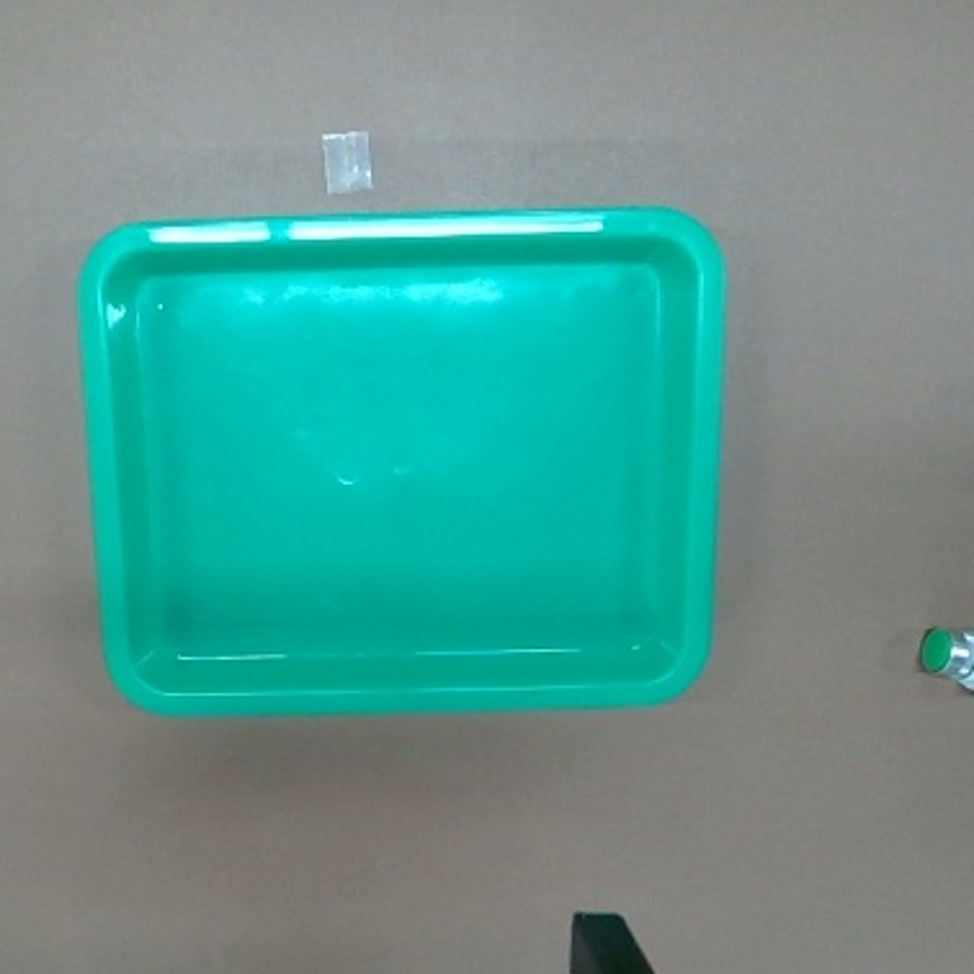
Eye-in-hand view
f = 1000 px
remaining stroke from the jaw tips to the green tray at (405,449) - 40.2 centimetres
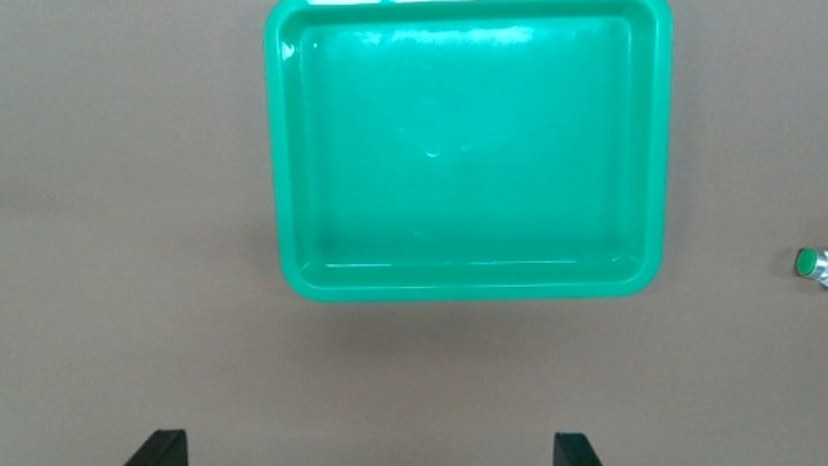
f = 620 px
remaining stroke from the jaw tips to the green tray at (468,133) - 39.6 centimetres
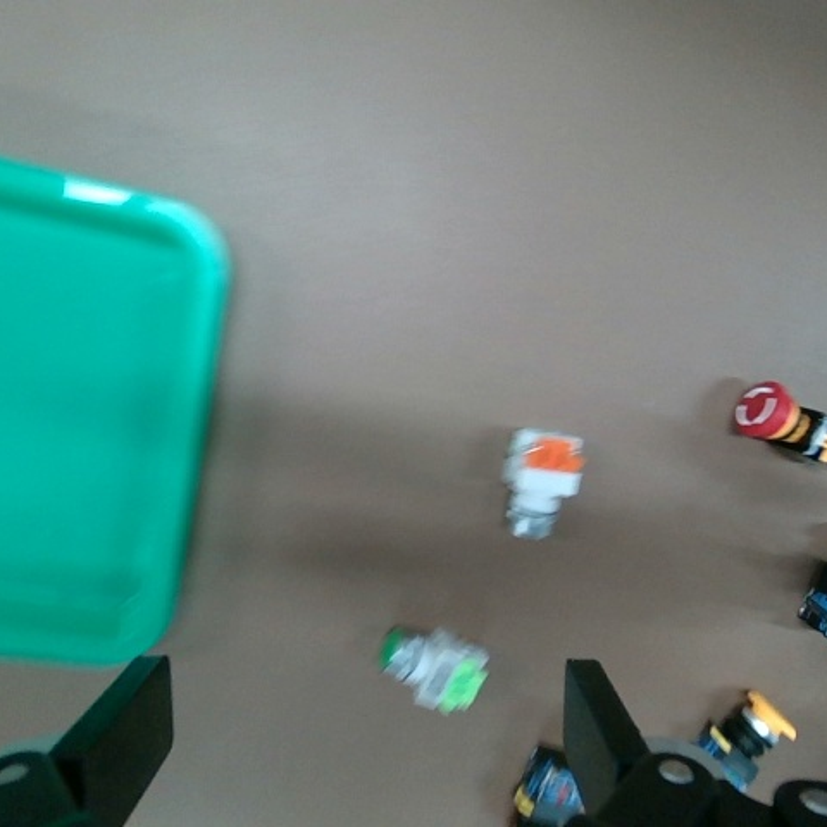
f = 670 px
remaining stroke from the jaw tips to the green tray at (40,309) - 21.1 centimetres
